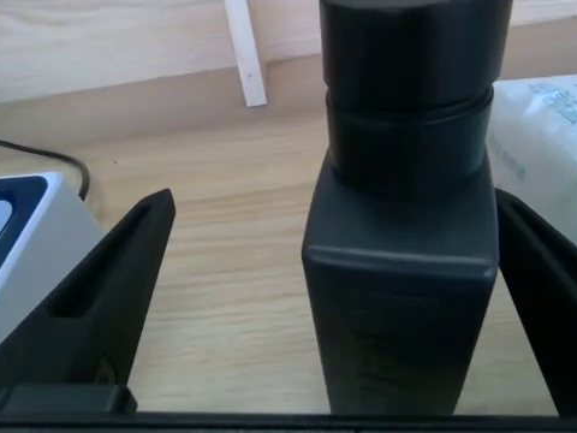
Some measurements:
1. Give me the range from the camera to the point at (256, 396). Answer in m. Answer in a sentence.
The camera is 0.15 m from the point at (256, 396).
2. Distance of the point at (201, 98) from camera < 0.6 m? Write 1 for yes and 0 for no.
1
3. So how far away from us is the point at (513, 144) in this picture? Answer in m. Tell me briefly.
Around 0.18 m.
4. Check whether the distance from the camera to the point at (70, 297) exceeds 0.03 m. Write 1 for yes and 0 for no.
1
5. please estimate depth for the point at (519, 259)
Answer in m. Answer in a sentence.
It's roughly 0.10 m from the lens.
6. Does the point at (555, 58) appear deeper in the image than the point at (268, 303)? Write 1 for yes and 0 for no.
1
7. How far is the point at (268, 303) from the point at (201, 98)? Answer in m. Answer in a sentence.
The distance is about 0.25 m.
